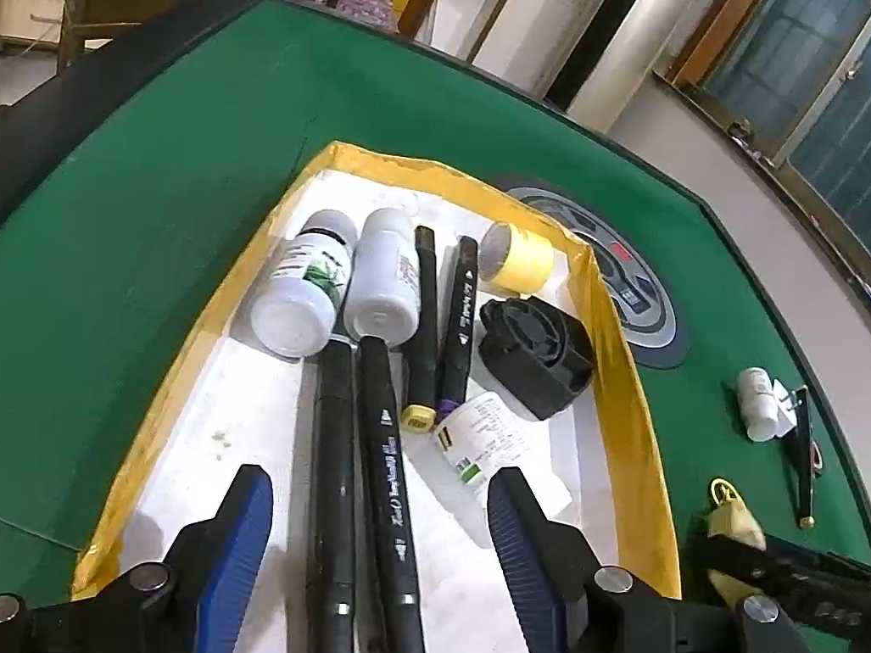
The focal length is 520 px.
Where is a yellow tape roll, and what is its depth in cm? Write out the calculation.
Pixel: (520, 259)
Opposite edges: (480, 243), (548, 275)
Span in pixels = √((548 − 480)² + (275 − 243)²) = 75 px
True span ≈ 4.7 cm
Depth = focal length × true span ÷ span in pixels = 520 × 4.7 ÷ 75 = 32.6 cm
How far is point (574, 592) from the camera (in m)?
0.07
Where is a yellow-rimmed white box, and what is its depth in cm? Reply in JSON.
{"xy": [617, 350], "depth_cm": 25.9}
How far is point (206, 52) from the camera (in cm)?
40.8
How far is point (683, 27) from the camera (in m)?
1.64
